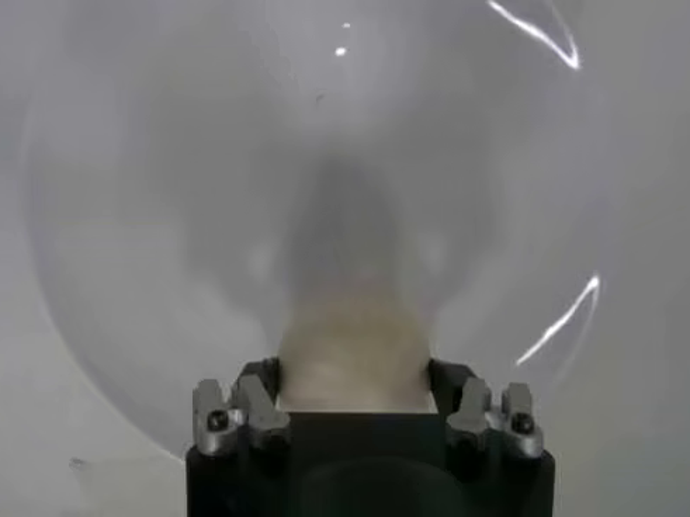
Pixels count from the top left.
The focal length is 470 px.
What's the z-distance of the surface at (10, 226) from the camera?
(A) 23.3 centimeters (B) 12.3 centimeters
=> A
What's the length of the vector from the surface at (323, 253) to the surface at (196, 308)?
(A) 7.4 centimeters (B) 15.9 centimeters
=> A
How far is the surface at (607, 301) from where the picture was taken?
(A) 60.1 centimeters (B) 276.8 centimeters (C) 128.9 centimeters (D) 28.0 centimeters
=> D
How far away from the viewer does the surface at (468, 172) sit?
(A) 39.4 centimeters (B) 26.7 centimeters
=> B
